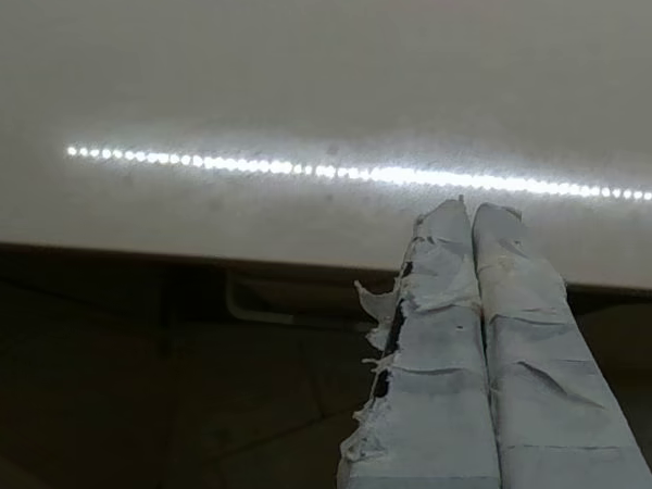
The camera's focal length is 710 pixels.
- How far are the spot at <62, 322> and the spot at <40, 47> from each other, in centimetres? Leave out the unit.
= 45.0
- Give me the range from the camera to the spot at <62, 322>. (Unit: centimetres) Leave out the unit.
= 69.6
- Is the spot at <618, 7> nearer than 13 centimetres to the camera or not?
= no
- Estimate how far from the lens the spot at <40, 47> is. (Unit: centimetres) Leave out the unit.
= 29.5
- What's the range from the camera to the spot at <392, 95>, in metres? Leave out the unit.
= 0.287
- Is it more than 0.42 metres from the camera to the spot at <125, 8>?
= no
